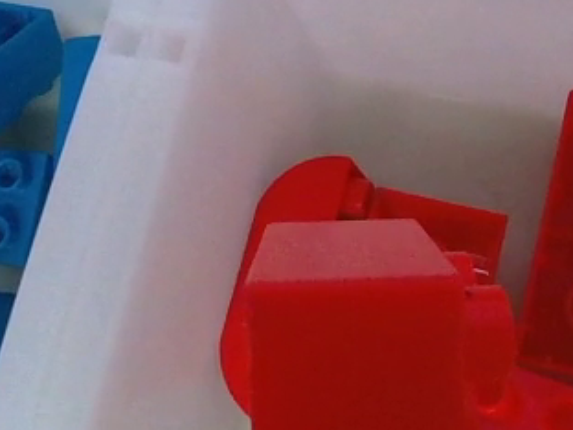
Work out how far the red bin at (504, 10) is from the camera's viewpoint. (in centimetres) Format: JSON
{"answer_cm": 13.3}
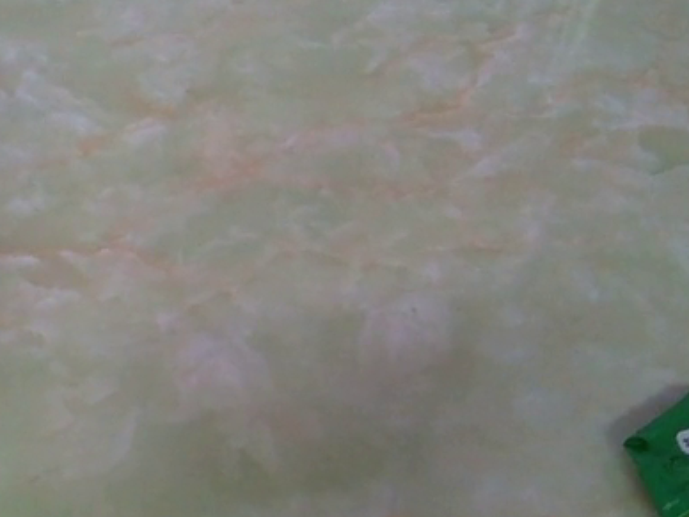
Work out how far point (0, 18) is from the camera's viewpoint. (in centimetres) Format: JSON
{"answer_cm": 36.4}
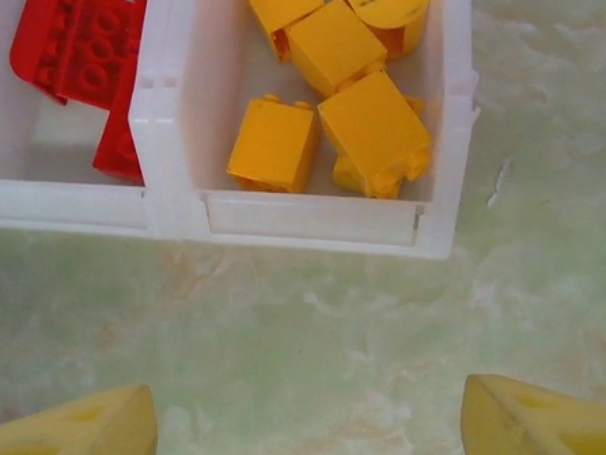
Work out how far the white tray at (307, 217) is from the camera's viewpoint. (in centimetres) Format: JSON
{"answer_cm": 22.8}
